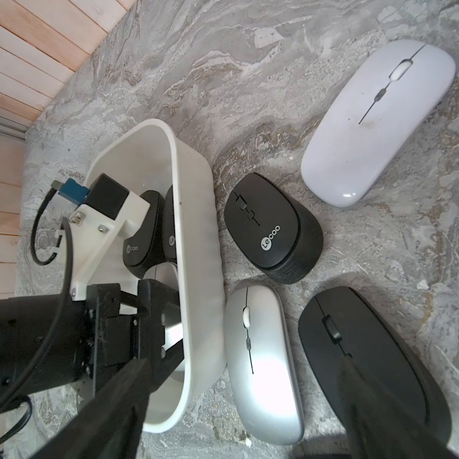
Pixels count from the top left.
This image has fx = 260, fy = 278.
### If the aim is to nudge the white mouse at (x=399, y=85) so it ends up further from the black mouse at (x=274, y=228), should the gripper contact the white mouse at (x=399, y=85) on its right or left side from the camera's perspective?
left

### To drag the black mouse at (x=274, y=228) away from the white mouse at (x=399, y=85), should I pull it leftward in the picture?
yes

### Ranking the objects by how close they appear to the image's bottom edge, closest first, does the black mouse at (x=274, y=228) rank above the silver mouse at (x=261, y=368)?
no

